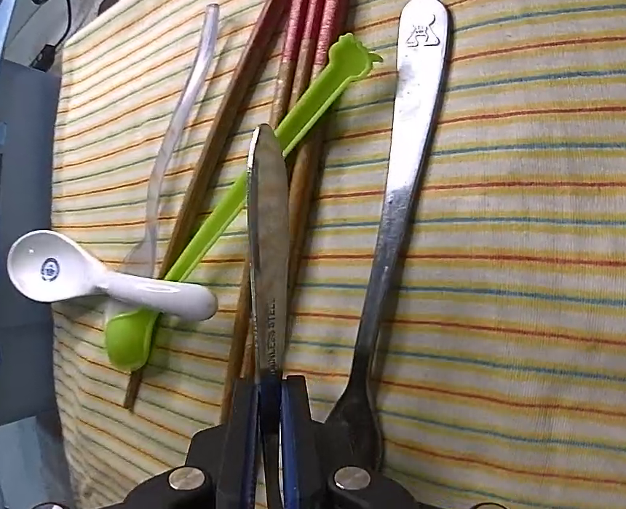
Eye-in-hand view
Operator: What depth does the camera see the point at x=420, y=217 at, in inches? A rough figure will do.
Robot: approximately 5 inches
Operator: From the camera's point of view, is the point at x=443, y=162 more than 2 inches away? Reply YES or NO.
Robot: YES
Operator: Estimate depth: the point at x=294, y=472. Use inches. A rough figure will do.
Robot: approximately 3 inches
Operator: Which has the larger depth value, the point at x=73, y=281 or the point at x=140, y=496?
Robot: the point at x=73, y=281
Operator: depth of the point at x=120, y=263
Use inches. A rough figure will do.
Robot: approximately 8 inches
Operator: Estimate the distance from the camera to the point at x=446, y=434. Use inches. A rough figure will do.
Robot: approximately 4 inches
